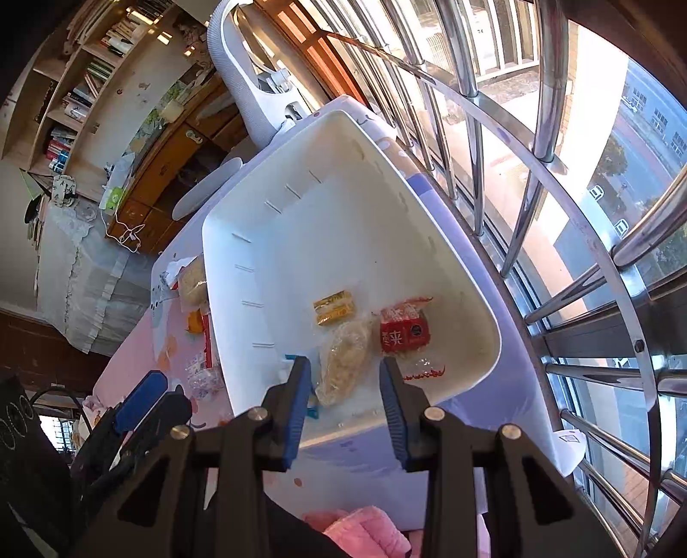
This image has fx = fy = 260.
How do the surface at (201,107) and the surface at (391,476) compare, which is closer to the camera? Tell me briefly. That's the surface at (391,476).
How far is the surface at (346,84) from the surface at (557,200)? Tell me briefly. Just about 79.1 centimetres.
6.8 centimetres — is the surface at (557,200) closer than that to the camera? no
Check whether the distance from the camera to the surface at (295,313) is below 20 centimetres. no
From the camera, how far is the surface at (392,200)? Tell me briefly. Roughly 29.3 centimetres from the viewpoint.
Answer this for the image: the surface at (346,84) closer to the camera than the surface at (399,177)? no
